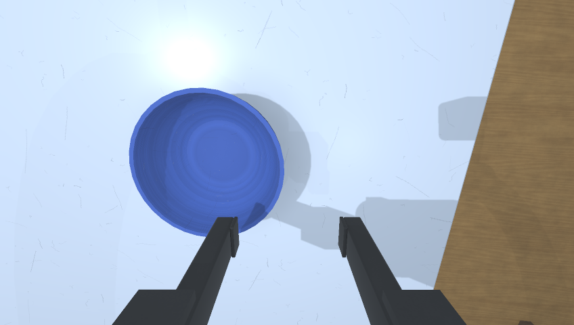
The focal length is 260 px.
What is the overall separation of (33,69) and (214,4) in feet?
0.511

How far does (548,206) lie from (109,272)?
1.529 metres

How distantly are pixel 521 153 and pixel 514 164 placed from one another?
0.048 m

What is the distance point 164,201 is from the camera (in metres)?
0.198

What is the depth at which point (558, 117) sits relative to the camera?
3.222 ft

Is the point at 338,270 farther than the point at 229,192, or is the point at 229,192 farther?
the point at 338,270

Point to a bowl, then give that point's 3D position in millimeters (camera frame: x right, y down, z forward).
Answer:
[206, 160], at (-68, -1, 216)

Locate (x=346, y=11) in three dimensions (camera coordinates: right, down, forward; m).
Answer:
(0.042, -0.107, 0.183)

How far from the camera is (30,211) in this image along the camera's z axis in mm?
242

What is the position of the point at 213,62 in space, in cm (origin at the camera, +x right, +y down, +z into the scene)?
(-5.6, -7.7, 19.7)

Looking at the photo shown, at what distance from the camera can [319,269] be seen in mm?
247

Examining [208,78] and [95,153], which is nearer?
[208,78]

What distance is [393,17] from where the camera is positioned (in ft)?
0.601

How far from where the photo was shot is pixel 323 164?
0.216m

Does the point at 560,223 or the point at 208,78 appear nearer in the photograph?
the point at 208,78

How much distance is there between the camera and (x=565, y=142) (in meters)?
1.007

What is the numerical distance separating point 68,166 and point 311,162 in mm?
214

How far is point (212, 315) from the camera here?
26.8 cm
